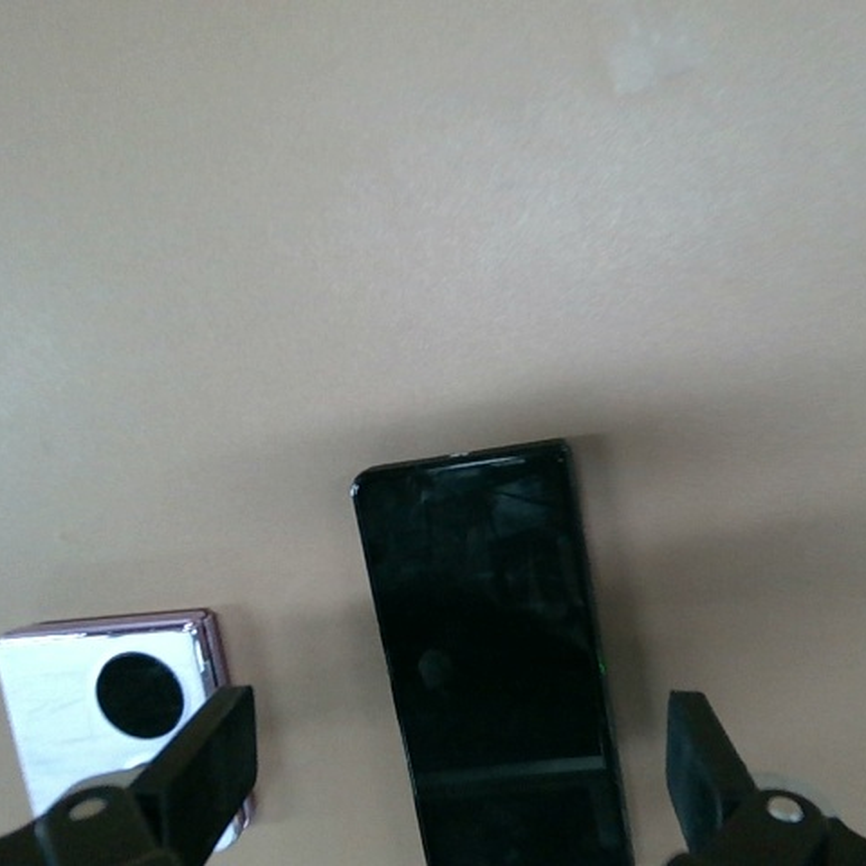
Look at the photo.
which way from the lavender-white flip phone at pixel (107, 713) are the jaws in the image, right or left?
Options: left | right
right
Which vertical image direction should the gripper follow to line up with the lavender-white flip phone at pixel (107, 713)?
Options: up | down
down
To place the lavender-white flip phone at pixel (107, 713) at the long black slab phone at pixel (493, 650), which direction across the image would it travel, left or right?
Options: right | left
right
Would the gripper fingertips overshoot the long black slab phone at pixel (493, 650) given a forward move of 10 centimetres?
Options: Yes | No
Yes
